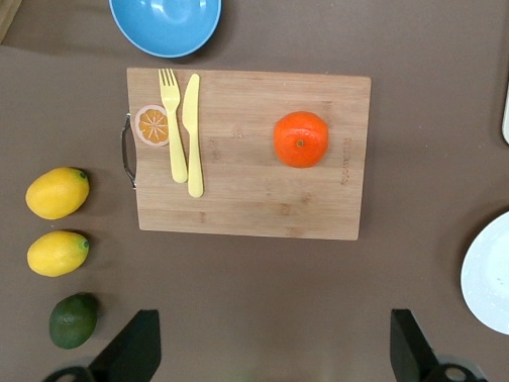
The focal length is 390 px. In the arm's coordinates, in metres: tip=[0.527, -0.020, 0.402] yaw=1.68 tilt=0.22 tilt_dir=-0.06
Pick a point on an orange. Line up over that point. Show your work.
Orange: pixel (301, 134)
Where the gripper would land: (301, 139)
Error right in the picture ≈ 0.000 m
Error up in the picture ≈ 0.005 m
Picture right, in the arm's axes = (cos(yaw), sin(yaw)) = (cos(1.68), sin(1.68)) = (-0.109, 0.994)
Picture up, in the arm's axes = (-sin(yaw), cos(yaw)) = (-0.994, -0.109)
Move = error right × picture right + error up × picture up = 0.000 × (-0.109, 0.994) + 0.005 × (-0.994, -0.109) = (-0.005, -0.001) m
Target = tip + move = (0.527, -0.020) + (-0.005, -0.001) = (0.522, -0.021) m
Length of the move = √((-0.005)² + (-0.001)²) = 0.005 m
Already lined up (within 0.02 m)? 0.005 < 0.02, so yes
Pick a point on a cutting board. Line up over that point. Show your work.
Cutting board: pixel (259, 196)
Where the gripper would land: (301, 139)
Error right in the picture ≈ -0.066 m
Error up in the picture ≈ -0.096 m
Picture right, in the arm's axes = (cos(yaw), sin(yaw)) = (cos(1.68), sin(1.68)) = (-0.109, 0.994)
Picture up, in the arm's axes = (-sin(yaw), cos(yaw)) = (-0.994, -0.109)
Move = error right × picture right + error up × picture up = -0.066 × (-0.109, 0.994) + (-0.096) × (-0.994, -0.109) = (0.103, -0.055) m
Target = tip + move = (0.527, -0.020) + (0.103, -0.055) = (0.630, -0.075) m
Length of the move = √(0.103² + (-0.055)²) = 0.117 m
Already lined up (within 0.02 m)? 0.117 ≥ 0.02, so no
